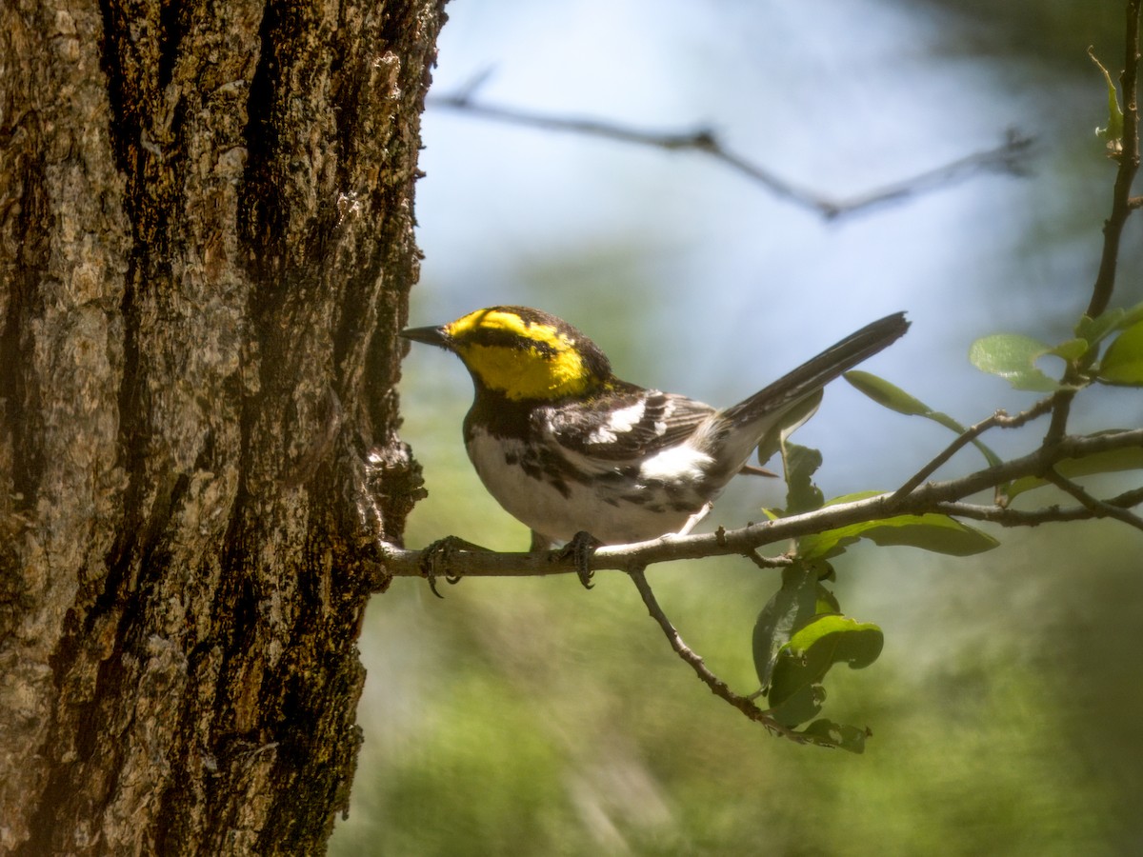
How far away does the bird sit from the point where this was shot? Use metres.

0.366 m

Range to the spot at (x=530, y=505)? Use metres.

0.349 m

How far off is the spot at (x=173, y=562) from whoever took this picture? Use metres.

0.244 m

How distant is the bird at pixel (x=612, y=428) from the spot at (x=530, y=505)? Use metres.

0.031 m

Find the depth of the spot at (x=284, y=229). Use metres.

0.249 m

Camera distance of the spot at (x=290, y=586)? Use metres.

0.258 m

